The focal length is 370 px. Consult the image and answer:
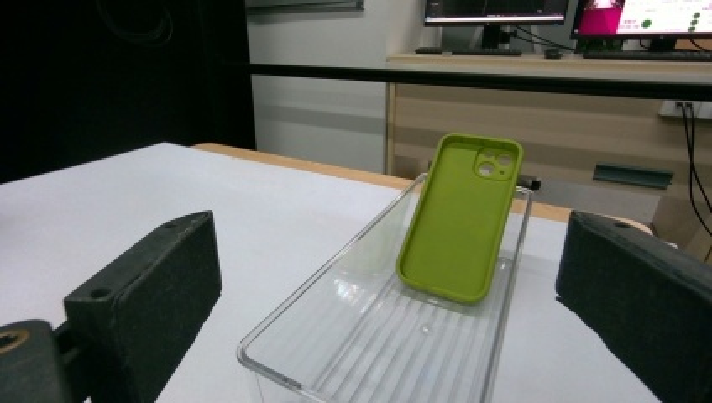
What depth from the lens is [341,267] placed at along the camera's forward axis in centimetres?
22.9

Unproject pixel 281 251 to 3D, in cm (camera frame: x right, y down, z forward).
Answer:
(-7.2, 4.9, 35.8)

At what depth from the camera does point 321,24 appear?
1.56 m

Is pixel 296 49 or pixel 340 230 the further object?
pixel 296 49

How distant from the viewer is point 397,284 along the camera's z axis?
308 millimetres

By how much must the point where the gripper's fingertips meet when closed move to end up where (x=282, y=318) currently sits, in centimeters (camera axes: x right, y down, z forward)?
(-4.5, 5.3, 7.2)

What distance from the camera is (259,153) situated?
0.72 meters

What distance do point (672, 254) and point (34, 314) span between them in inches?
14.59

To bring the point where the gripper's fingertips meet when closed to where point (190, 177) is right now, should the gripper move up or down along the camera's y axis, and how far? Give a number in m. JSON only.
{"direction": "up", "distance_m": 0.042}

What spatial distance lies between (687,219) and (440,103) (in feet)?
3.39

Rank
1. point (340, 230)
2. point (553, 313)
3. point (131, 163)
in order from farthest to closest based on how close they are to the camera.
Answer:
point (131, 163), point (340, 230), point (553, 313)

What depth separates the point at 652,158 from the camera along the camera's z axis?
119.5cm

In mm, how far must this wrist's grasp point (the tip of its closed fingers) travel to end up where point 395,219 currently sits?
187

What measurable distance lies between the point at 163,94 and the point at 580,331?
1.68 metres

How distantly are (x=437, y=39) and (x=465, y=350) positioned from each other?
2.06 metres

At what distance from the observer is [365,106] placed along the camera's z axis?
63.47 inches

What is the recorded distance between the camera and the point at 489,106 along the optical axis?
1.39 metres

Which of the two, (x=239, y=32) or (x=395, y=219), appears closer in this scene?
(x=395, y=219)

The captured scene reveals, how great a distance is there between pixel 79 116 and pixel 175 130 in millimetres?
364

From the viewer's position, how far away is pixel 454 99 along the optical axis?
1.45m

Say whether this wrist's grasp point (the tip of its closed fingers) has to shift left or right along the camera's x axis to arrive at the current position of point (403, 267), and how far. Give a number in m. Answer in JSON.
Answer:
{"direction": "right", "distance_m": 0.032}

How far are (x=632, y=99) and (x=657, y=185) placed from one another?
0.997 feet

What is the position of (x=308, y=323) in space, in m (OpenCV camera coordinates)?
(-0.027, 0.070, 0.210)

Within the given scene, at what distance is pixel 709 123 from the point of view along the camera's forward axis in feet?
3.59

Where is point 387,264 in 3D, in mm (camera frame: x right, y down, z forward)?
(27, 54, 310)

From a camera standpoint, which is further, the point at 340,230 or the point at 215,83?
the point at 215,83

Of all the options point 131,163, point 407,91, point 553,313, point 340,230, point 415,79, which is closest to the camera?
point 553,313
